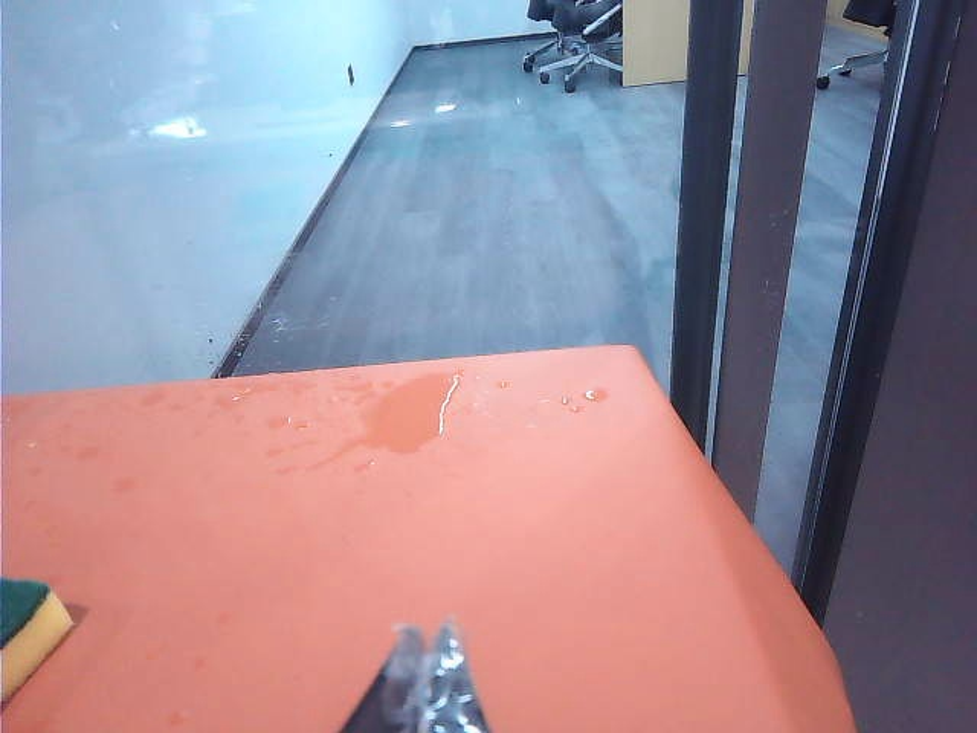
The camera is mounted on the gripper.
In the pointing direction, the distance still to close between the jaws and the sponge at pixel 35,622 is 13 cm.
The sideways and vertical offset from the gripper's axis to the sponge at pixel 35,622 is 20 cm to the left and 17 cm down.
